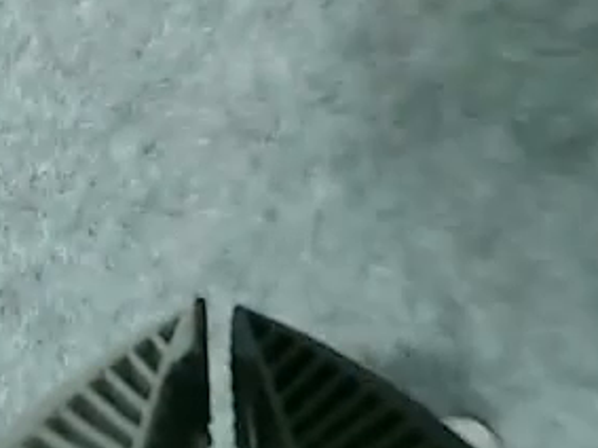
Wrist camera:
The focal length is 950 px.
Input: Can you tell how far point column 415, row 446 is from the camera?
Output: 100 millimetres
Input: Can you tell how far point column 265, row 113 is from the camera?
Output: 198 millimetres
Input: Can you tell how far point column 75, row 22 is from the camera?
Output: 225 millimetres
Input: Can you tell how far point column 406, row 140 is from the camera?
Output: 183 millimetres
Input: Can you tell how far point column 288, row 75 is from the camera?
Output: 196 millimetres
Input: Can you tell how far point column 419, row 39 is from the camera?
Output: 182 millimetres
